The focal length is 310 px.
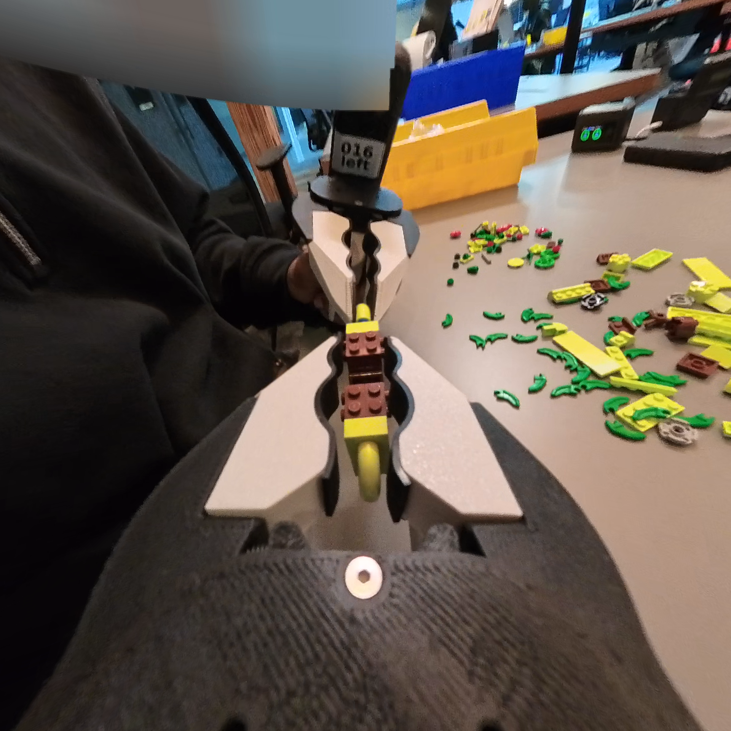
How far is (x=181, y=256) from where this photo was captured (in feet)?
0.894

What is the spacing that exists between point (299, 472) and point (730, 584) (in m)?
0.187

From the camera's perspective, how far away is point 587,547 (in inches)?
2.28

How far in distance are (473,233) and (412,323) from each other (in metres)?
0.194

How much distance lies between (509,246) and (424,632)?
0.415 m

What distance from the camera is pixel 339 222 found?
0.209m

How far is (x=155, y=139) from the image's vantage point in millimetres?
3305

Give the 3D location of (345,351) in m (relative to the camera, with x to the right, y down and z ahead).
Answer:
(-0.009, -0.006, 0.138)

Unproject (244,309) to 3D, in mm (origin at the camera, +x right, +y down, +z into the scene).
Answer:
(-140, -65, 355)

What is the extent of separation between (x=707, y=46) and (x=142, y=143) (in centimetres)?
386.0

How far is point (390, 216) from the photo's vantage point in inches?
9.12

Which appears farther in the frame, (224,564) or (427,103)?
(427,103)

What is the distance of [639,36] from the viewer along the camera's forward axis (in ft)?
6.148

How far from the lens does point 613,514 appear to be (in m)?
0.154

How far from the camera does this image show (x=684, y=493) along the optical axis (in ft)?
0.502

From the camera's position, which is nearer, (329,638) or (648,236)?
(329,638)

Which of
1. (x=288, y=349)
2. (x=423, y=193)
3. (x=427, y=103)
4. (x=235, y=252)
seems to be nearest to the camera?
(x=235, y=252)
